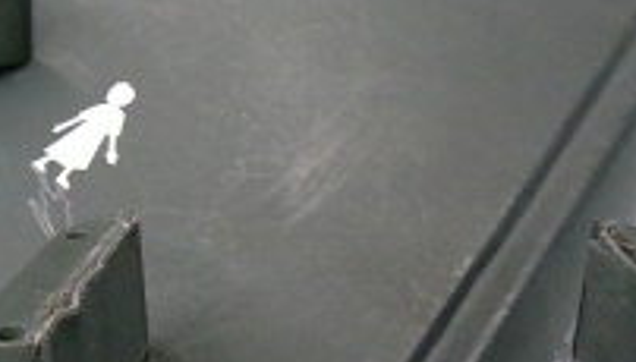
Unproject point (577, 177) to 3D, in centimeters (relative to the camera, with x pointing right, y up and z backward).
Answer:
(4.7, 0.0, -12.4)

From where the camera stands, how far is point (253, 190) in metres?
0.137

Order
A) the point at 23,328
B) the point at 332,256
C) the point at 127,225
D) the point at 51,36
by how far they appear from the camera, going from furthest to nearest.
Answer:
the point at 51,36 → the point at 332,256 → the point at 127,225 → the point at 23,328

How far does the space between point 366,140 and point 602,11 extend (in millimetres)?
59

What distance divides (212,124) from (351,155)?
31 mm

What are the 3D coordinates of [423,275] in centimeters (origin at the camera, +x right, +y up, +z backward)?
(1.7, -1.5, -11.0)

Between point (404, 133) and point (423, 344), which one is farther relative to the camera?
point (404, 133)

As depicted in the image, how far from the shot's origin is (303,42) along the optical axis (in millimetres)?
155

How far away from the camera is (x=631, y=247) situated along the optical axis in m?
0.093

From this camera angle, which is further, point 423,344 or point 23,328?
point 423,344

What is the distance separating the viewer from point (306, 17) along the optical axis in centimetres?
15.9

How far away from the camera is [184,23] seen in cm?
15.5

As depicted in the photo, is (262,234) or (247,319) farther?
(262,234)

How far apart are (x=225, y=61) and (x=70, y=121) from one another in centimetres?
3.5

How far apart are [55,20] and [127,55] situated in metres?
0.019

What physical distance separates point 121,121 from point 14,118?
22 mm

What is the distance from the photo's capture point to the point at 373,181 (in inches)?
4.97

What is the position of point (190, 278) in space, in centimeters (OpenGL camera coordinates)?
(-2.2, -1.7, -11.7)

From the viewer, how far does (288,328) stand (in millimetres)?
102

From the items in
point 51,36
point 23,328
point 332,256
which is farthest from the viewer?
point 51,36

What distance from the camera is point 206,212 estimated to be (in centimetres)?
13.3

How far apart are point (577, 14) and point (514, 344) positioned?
0.253 ft

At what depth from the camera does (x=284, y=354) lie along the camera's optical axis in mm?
98
